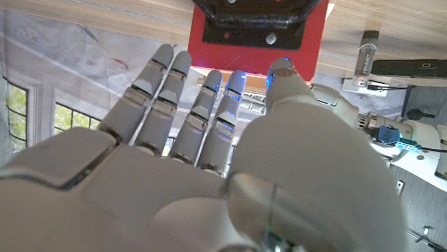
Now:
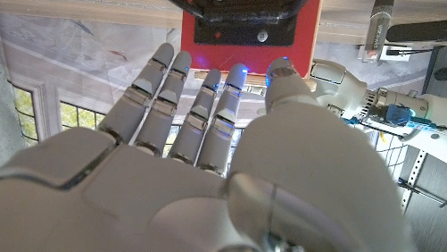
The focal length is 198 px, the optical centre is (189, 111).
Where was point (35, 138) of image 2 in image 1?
[23, 139]
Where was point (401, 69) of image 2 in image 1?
[380, 104]
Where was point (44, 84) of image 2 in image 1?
[41, 84]
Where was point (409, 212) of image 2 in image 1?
hidden
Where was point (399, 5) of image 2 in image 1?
[382, 41]
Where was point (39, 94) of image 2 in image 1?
[35, 93]
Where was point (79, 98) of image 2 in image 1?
[76, 102]
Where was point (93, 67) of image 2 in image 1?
[94, 72]
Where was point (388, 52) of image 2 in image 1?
[369, 86]
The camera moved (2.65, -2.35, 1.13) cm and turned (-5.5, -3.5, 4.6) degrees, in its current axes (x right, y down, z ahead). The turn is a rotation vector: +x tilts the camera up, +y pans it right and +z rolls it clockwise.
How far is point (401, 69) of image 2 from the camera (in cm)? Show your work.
Same point in image 1: (380, 104)
Lens distortion: small
Without the rotation = (380, 104) rotated by (5.5, 3.5, -4.6) degrees = (405, 67)
Shift in x = 405 − 401 = 4 px, too small to triangulate
Depth ≈ 79.0 cm
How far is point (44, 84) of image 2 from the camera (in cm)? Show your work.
Same point in image 1: (41, 84)
Lens distortion: small
Without the rotation = (41, 84) rotated by (5.5, 3.5, -4.6) degrees = (55, 77)
Shift in x = 55 − 44 = 11 px
Pixels from centre = 55 − 189 = -134 px
Depth = (focal length × move right − pixels from centre × move ahead) / shift = (198 × 2.65 − (-134) × 1.13) / 11 = (524.7 − (-151.42)) / 11 = 676.12 / 11 = 61.5 cm
